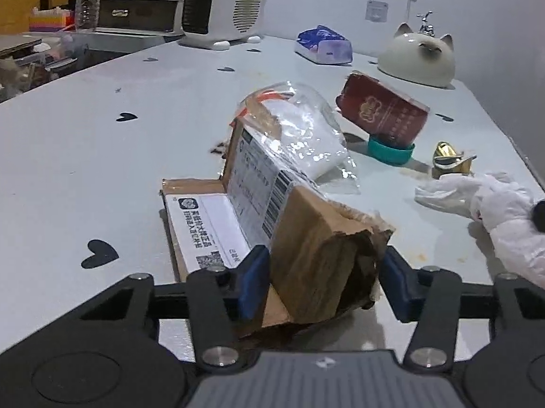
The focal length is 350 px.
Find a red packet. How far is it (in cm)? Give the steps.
Location: (382, 110)
Endpoints: (341, 90), (419, 132)
Size in pixels = √((419 − 341)² + (132 − 90)²) = 89 px
Real size ≈ 8.9 cm
Distance from the camera = focal length × real size ÷ size in pixels = 350 × 8.9 ÷ 89 = 35.0 cm
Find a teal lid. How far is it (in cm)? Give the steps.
Location: (391, 152)
Endpoints: (367, 148), (412, 157)
Size in pixels = √((412 − 367)² + (157 − 148)²) = 46 px
Real size ≈ 4.8 cm
Distance from the camera = focal length × real size ÷ size in pixels = 350 × 4.8 ÷ 46 = 36.5 cm
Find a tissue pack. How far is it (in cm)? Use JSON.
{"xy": [325, 46], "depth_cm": 70.8}
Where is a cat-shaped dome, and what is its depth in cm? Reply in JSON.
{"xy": [419, 59], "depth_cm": 70.9}
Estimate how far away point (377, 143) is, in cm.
35.9
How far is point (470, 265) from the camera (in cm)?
23.6
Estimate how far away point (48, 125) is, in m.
0.298
